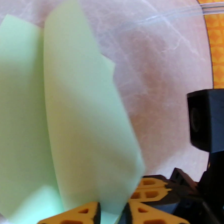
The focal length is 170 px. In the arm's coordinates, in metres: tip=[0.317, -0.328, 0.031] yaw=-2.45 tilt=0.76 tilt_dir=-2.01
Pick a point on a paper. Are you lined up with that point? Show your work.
Paper: at (12, 101)
Spot straight below the gripper: (68, 178)
Error right in the picture ~ -0.035 m
Error up in the picture ~ 0.058 m
Picture right, in the arm's axes = (cos(yaw), sin(yaw)) = (cos(-2.45), sin(-2.45)) = (-0.770, -0.638)
Picture up, in the arm's axes = (-sin(yaw), cos(yaw)) = (0.638, -0.770)
Move = error right * picture right + error up * picture up = -0.035 * (-0.770, -0.638) + 0.058 * (0.638, -0.770) = (0.064, -0.022) m
Target = tip + move = (0.317, -0.328) + (0.064, -0.022) = (0.381, -0.350) m
Distance to move = sqrt(0.064**2 + (-0.022)**2) = 0.068 m
Lined up (within 0.02 m)? 0.068 >= 0.02, so no
